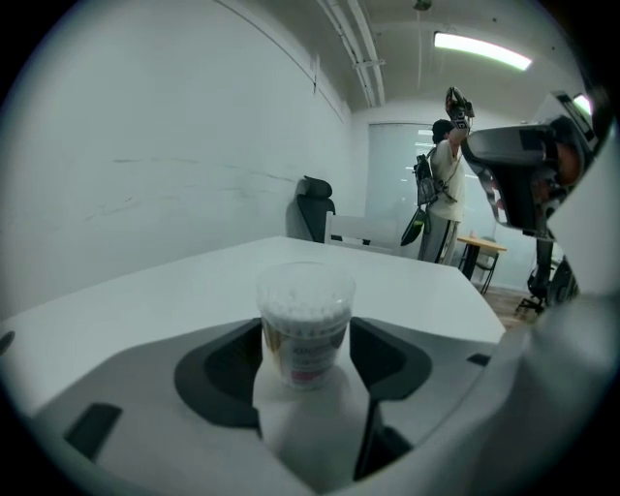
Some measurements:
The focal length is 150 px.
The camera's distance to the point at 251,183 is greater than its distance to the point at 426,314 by 55.7 cm.
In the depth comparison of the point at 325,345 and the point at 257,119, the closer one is the point at 325,345.
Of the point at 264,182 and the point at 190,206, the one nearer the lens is the point at 190,206.
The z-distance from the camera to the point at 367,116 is 178.9 cm.
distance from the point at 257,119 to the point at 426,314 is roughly 102.8 cm
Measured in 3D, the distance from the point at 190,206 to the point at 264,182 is 44.0 cm.
